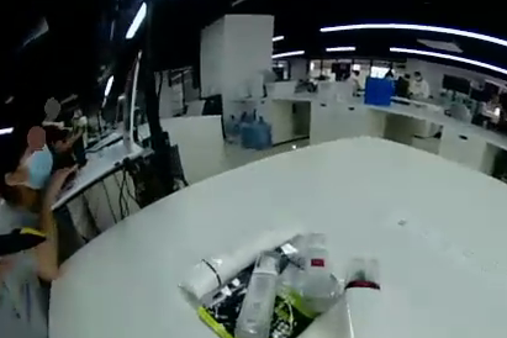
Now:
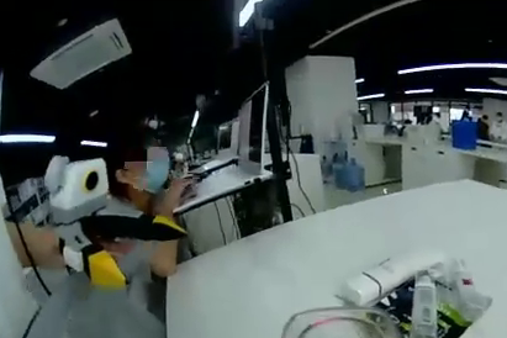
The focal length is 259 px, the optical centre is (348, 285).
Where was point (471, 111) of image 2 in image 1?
[394, 70]
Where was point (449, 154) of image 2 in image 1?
[360, 110]
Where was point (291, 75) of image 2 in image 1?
[208, 35]
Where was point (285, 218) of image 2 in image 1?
[166, 192]
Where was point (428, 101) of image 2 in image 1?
[349, 59]
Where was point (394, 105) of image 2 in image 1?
[313, 62]
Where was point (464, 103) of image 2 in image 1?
[386, 61]
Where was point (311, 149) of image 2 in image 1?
[220, 110]
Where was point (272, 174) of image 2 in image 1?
[144, 150]
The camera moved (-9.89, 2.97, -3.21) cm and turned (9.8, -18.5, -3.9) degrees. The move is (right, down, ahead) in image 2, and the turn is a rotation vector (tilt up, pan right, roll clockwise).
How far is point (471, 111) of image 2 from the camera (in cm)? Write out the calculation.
Match in image 1: (394, 70)
Lens distortion: too large to triangulate
Estimated depth: about 412.3 cm
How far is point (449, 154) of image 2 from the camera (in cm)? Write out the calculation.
Match in image 1: (360, 110)
Lens distortion: too large to triangulate
Estimated depth: about 222.9 cm
